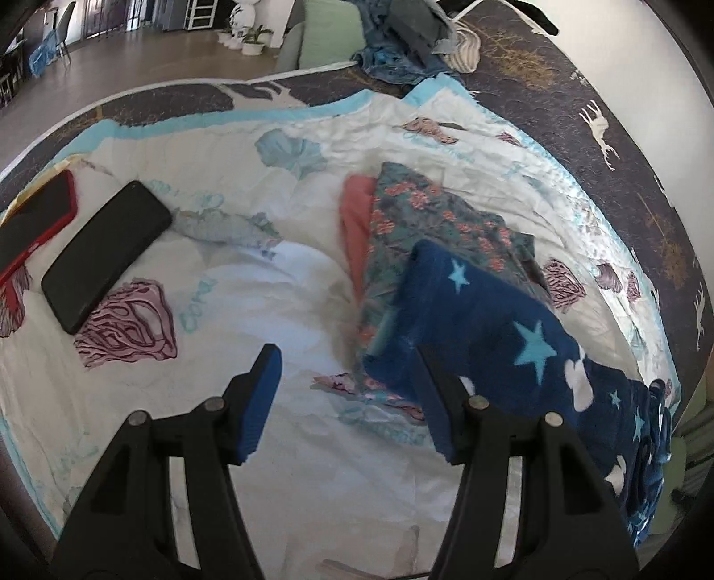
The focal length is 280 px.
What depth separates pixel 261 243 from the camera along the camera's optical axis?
0.216 metres

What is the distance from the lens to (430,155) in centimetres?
39.0

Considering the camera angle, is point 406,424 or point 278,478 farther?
point 406,424

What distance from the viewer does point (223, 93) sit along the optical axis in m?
0.326

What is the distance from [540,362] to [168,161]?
0.382m

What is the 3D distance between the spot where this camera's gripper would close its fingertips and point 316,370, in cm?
7.3

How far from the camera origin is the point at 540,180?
1.565 ft

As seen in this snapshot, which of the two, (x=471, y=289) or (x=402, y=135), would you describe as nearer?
(x=471, y=289)

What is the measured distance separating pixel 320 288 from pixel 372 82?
0.565 meters

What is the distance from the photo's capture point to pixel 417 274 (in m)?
0.182

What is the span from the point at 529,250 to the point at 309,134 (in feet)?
1.116

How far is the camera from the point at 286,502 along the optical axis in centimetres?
12.9

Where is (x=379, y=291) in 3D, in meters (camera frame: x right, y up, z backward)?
(0.024, -0.004, -0.194)

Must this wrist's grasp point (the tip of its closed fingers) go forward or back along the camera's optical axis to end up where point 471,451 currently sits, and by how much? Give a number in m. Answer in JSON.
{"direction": "back", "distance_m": 0.073}

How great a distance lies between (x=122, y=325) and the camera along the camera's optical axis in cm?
15.0

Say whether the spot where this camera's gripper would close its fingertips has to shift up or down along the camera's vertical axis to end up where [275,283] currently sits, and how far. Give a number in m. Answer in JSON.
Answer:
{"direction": "up", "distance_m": 0.036}

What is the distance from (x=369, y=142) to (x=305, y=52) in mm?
391

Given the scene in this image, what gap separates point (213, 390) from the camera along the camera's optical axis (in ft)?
0.531

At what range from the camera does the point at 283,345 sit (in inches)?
7.72

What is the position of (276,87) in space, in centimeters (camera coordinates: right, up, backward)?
(-13.1, 37.2, -40.8)

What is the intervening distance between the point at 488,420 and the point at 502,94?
894mm

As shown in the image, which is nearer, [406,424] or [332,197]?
[406,424]

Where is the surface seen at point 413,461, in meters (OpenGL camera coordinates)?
(0.049, -0.128, -0.164)

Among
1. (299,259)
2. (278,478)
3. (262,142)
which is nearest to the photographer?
(278,478)

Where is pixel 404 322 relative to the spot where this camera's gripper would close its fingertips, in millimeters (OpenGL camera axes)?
(36, 12, -33)

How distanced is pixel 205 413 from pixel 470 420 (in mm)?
79

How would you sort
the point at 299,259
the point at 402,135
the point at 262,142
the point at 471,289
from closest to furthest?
the point at 471,289 < the point at 299,259 < the point at 262,142 < the point at 402,135
